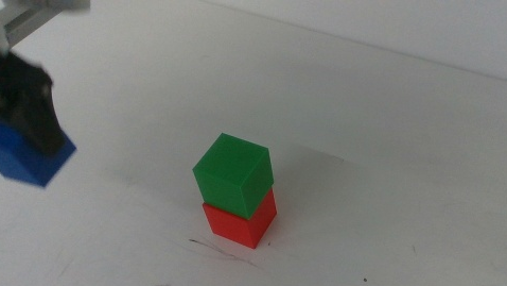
Does the green cube seen at <232, 169> measure wider than 0.06 m?
Answer: yes
Direction check: does moving the red cube seen at <242, 230> to the blue cube seen at <22, 165> mean going left or right in the image?
Answer: left
What camera-frame translation would place the blue cube seen at <22, 165> exactly where the green cube seen at <232, 169> is (left/right, up/down, forward/back)?
Answer: right by 0.162 m / down by 0.002 m / forward by 0.029 m
Image-space vertical direction needed to move the red cube seen at <242, 230> onto the blue cube seen at <22, 165>: up or down?
Answer: up
